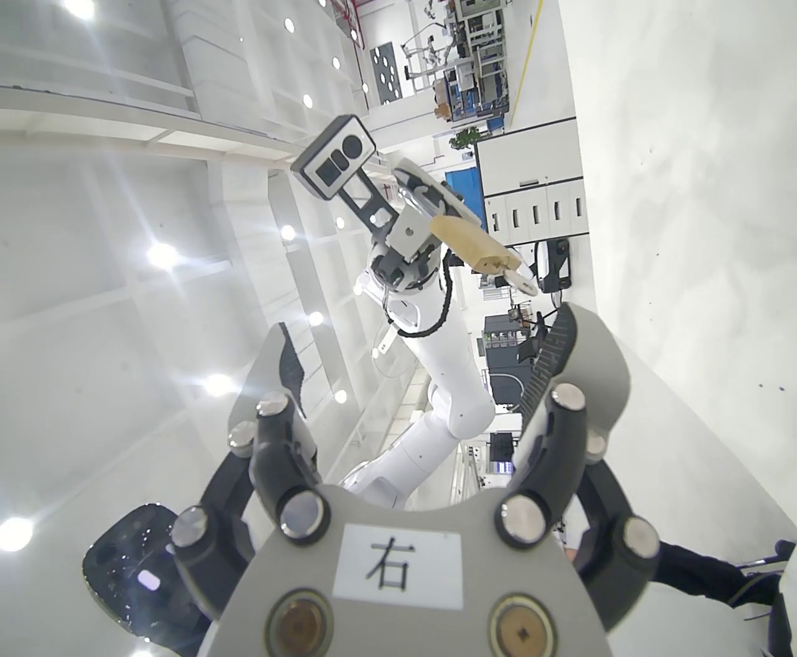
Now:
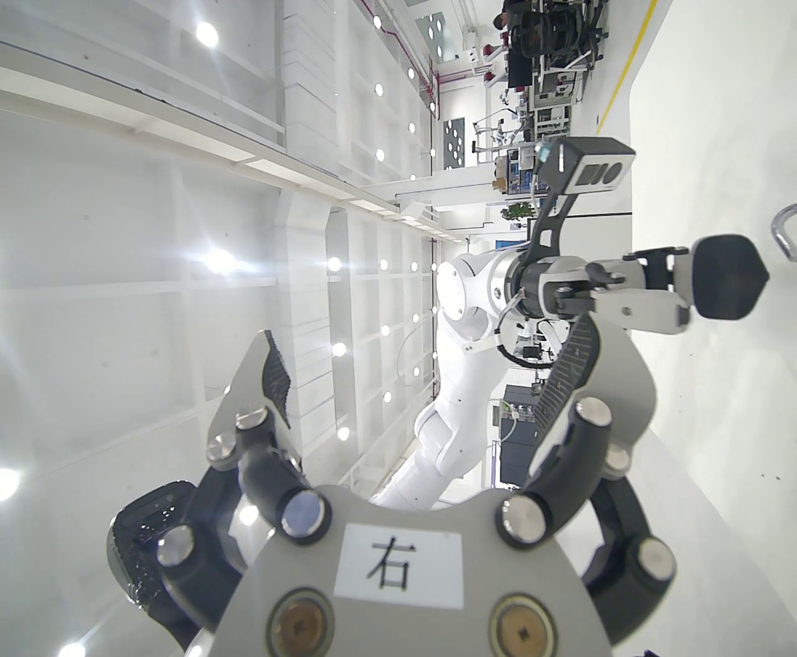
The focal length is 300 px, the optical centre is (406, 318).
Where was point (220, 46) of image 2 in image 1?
[97, 14]
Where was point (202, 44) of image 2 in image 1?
[76, 16]
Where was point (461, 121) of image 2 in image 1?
[388, 46]
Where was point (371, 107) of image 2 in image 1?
[285, 48]
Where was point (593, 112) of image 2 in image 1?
[526, 13]
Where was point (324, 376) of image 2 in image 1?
[308, 347]
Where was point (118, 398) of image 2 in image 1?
[102, 421]
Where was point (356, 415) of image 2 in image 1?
[349, 377]
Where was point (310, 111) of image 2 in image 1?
[217, 64]
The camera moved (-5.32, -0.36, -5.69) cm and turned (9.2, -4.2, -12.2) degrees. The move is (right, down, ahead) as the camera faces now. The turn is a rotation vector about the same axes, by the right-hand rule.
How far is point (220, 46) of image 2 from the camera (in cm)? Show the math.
Match in image 1: (97, 14)
Lens distortion: too large to triangulate
Depth by eye ≈ 280.6 cm
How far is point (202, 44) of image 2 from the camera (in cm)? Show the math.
Match in image 1: (76, 16)
Lens distortion: too large to triangulate
Depth by eye ≈ 268.4 cm
